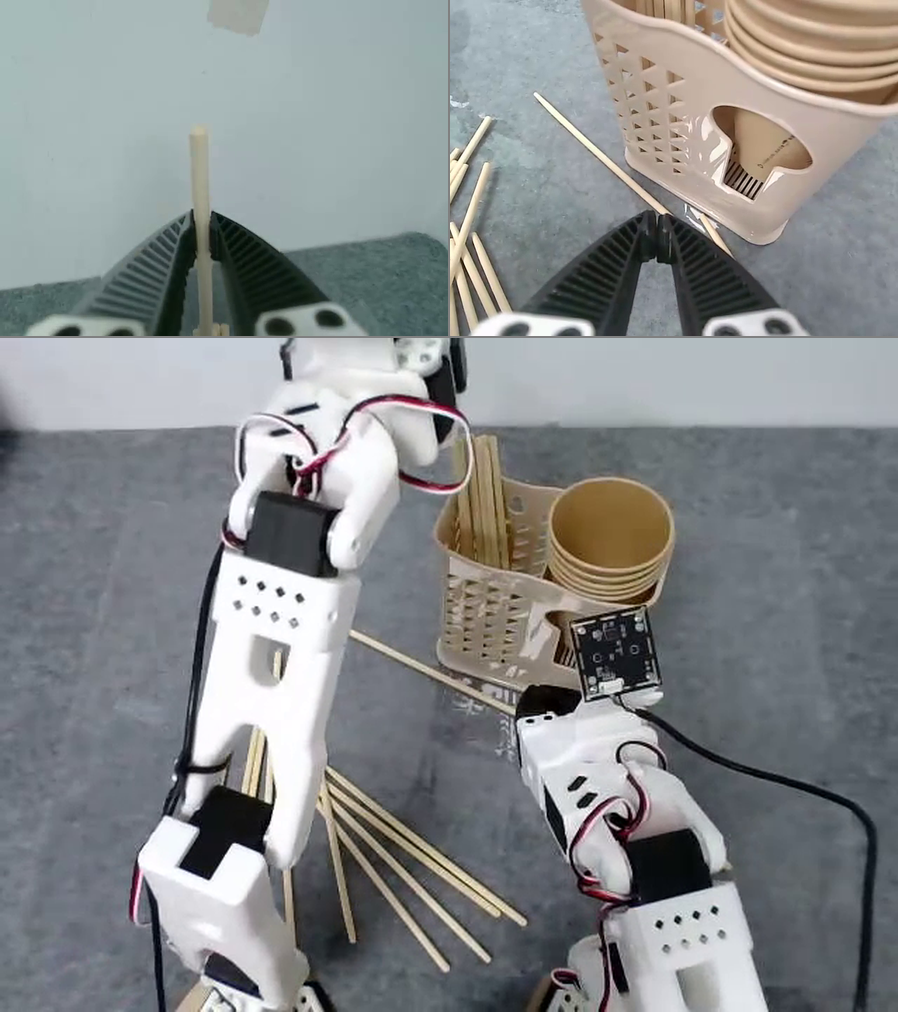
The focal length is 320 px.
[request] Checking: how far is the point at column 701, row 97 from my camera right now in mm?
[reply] 140
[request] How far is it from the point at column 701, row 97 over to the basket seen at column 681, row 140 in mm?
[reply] 47
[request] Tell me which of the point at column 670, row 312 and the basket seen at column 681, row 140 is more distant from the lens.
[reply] point at column 670, row 312
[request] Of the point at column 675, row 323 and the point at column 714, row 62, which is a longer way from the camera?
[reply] point at column 675, row 323
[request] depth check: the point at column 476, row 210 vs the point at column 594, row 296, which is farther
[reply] point at column 476, row 210
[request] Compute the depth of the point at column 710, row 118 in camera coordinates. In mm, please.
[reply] 149
